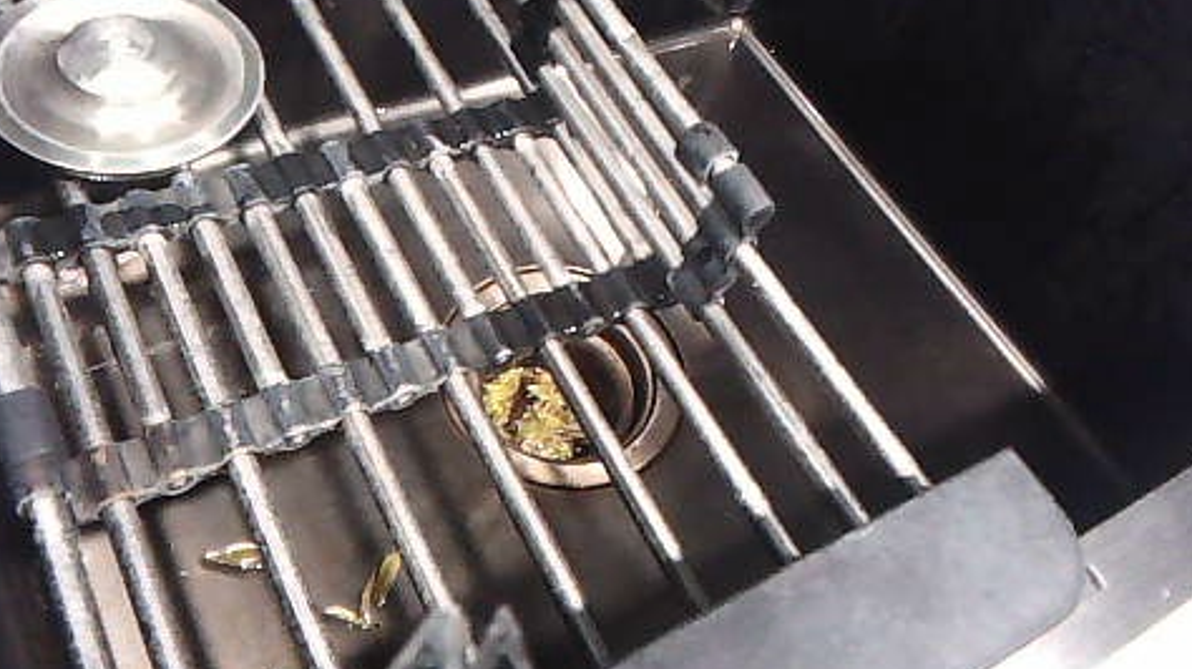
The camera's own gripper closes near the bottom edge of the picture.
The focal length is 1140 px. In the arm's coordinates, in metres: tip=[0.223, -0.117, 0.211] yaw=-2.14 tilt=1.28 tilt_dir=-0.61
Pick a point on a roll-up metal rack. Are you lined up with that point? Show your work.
Roll-up metal rack: at (338, 227)
Spot straight below the gripper: below the picture
Gap right in the picture ≈ -0.045 m
Gap up in the picture ≈ 0.212 m
Picture right, in the arm's axes = (cos(yaw), sin(yaw)) = (cos(-2.14), sin(-2.14)) = (-0.539, -0.842)
Picture up, in the arm's axes = (-sin(yaw), cos(yaw)) = (0.842, -0.539)
Move = gap right × picture right + gap up × picture up = -0.045 × (-0.539, -0.842) + 0.212 × (0.842, -0.539) = (0.203, -0.076) m
New position = tip + move = (0.223, -0.117) + (0.203, -0.076) = (0.426, -0.193) m
Distance to move = √(0.203² + (-0.076)²) = 0.217 m
Lined up (within 0.02 m)? 0.217 ≥ 0.02, so no
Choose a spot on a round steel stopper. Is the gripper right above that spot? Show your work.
Round steel stopper: at (116, 66)
Spot straight below the gripper: below the picture
Gap right in the picture ≈ -0.118 m
Gap up in the picture ≈ 0.239 m
Picture right, in the arm's axes = (cos(yaw), sin(yaw)) = (cos(-2.14), sin(-2.14)) = (-0.539, -0.842)
Picture up, in the arm's axes = (-sin(yaw), cos(yaw)) = (0.842, -0.539)
Move = gap right × picture right + gap up × picture up = -0.118 × (-0.539, -0.842) + 0.239 × (0.842, -0.539) = (0.265, -0.029) m
New position = tip + move = (0.223, -0.117) + (0.265, -0.029) = (0.488, -0.146) m
Distance to move = √(0.265² + (-0.029)²) = 0.267 m
Lined up (within 0.02 m)? 0.267 ≥ 0.02, so no
